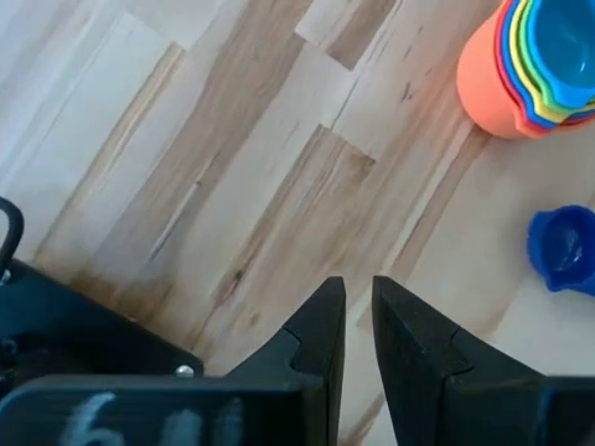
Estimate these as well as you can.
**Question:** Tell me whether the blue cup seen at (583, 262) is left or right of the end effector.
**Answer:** right

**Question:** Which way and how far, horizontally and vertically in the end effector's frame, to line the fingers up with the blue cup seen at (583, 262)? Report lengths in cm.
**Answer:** right 16.4 cm and down 5.9 cm

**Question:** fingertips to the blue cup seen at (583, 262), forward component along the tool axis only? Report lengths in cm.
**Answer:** about 14.9 cm

